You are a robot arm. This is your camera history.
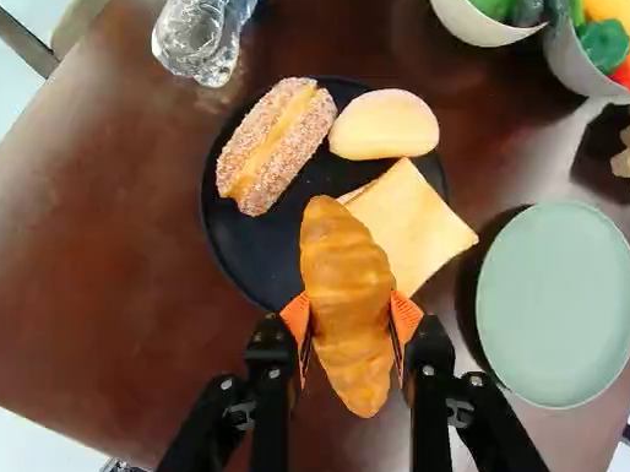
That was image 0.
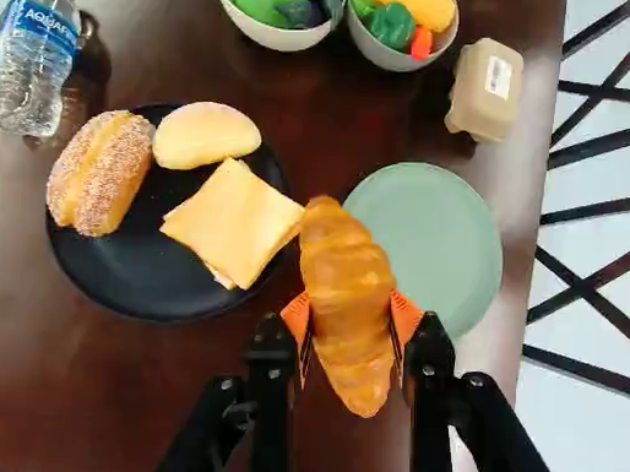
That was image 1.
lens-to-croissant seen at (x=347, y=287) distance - 16.3 cm
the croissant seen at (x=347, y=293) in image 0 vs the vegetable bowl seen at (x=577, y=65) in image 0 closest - The croissant
